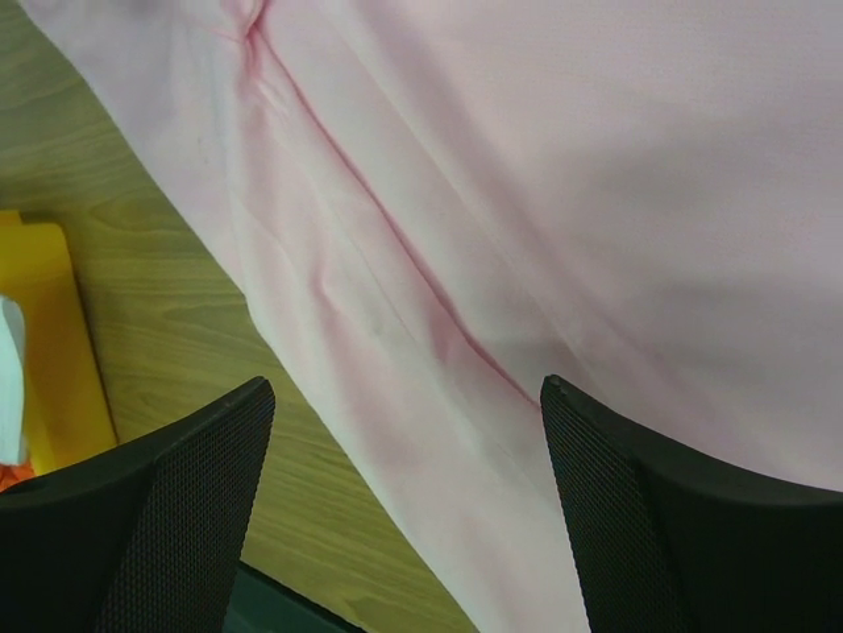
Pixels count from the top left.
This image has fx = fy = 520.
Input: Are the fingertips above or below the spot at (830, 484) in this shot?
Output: above
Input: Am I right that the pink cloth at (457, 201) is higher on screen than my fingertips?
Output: yes
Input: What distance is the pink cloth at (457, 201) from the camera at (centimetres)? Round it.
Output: 19
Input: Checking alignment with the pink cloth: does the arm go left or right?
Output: right
